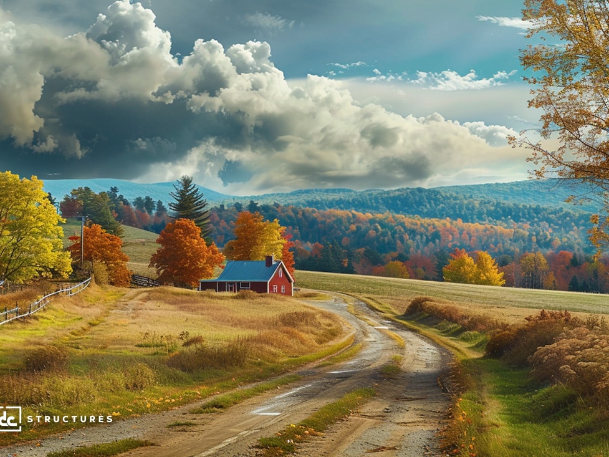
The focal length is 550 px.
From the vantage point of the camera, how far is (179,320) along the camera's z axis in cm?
4569

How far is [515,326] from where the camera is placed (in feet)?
112

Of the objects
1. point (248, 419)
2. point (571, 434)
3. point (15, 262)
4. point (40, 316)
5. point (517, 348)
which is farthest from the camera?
point (15, 262)

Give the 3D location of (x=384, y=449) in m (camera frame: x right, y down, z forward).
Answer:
(1.91, 5.29, 13.25)

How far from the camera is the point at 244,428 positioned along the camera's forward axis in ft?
49.3

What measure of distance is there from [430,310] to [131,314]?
108 ft

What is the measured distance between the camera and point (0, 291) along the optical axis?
49.7 m

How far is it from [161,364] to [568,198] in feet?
63.1

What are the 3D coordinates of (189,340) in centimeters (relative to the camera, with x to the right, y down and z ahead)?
(-657, 643, 3171)

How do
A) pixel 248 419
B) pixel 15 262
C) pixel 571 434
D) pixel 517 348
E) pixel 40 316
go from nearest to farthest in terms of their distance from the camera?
pixel 571 434
pixel 248 419
pixel 517 348
pixel 40 316
pixel 15 262

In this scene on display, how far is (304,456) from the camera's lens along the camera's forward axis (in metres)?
12.5

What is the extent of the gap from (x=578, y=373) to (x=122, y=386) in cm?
1488

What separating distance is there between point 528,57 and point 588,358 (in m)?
13.1

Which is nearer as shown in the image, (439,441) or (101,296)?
(439,441)

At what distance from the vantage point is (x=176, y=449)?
12.8 metres

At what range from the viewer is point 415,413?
17974 mm

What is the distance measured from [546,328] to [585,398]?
551 inches

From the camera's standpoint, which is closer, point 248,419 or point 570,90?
point 248,419

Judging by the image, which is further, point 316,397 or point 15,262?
point 15,262

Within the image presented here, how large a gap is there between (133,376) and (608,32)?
2287 cm

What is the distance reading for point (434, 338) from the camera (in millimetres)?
45626

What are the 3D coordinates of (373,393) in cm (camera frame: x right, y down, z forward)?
(269, 640, 2149)

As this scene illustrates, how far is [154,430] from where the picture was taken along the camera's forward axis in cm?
1475
